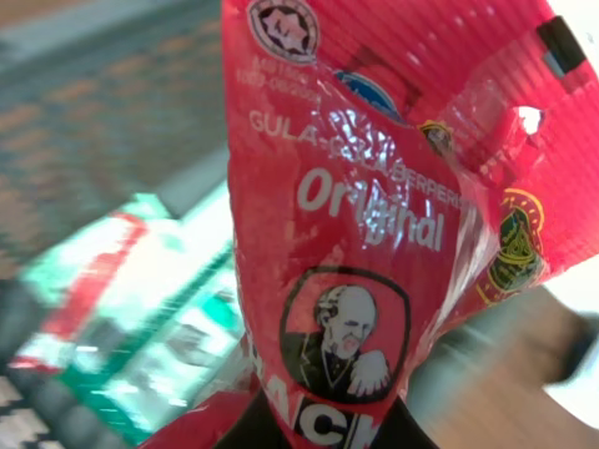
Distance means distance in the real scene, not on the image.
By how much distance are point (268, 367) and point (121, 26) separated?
247 mm

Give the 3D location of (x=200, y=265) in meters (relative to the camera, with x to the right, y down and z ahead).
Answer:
(-0.104, 0.043, 0.435)

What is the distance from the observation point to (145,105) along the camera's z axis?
0.317 m

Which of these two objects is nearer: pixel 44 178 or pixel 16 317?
pixel 44 178

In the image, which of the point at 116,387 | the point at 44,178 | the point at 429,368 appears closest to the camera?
the point at 44,178

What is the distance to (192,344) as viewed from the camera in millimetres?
409

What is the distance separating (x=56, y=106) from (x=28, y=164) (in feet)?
0.162

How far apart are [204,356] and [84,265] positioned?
14.4cm

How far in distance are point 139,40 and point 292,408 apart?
0.870 feet

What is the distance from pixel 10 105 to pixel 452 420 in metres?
0.559

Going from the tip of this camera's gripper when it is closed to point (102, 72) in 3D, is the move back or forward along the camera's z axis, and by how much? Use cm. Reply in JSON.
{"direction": "forward", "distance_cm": 16.7}

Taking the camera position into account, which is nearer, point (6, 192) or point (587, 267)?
point (6, 192)

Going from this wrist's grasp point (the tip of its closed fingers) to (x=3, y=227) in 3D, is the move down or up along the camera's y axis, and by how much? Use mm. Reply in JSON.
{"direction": "up", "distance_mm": 31}

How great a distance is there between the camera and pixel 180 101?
13.67 inches

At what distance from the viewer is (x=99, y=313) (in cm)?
39.1

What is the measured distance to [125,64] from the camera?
0.270 metres

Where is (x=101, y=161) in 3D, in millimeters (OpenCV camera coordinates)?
(-159, -51, 335)

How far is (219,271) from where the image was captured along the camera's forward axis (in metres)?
0.439

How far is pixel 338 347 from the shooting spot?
66 millimetres

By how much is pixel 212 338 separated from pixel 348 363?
1.232ft

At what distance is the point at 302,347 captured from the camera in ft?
0.217

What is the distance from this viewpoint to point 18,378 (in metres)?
0.366

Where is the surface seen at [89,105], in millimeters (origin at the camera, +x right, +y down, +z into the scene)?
(-140, -79, 276)

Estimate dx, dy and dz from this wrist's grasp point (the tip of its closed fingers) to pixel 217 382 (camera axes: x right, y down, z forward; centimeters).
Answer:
(-8.5, 12.4, 31.3)

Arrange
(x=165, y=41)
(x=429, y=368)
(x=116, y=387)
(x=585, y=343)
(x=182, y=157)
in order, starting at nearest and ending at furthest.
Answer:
(x=165, y=41) → (x=116, y=387) → (x=182, y=157) → (x=429, y=368) → (x=585, y=343)

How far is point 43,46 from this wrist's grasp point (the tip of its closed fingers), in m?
0.231

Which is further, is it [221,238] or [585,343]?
[585,343]
